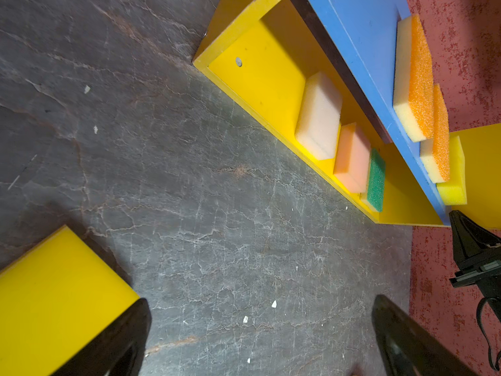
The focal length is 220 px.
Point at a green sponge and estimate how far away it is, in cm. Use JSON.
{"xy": [373, 195], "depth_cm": 46.6}
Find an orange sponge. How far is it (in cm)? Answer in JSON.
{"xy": [413, 103], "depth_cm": 21.6}
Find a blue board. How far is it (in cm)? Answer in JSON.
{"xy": [360, 12], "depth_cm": 18.3}
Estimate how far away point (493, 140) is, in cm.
43.8
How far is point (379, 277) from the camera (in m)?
0.53
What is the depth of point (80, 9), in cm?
17.5
